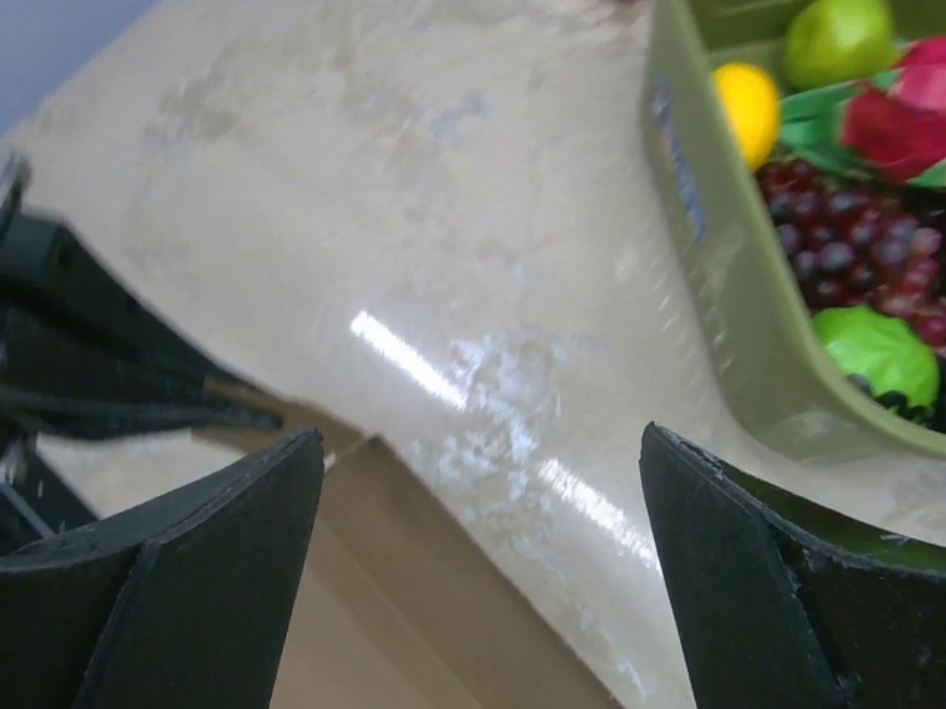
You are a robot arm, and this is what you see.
**Which side edge, right or left, could the green basket at x=793, y=399 reach only after the longer sideways trip?**
Left

**Sideways bump of the yellow lemon-shaped fruit at x=747, y=92 with the gripper: trailing edge is right or left, camera view?**
Left

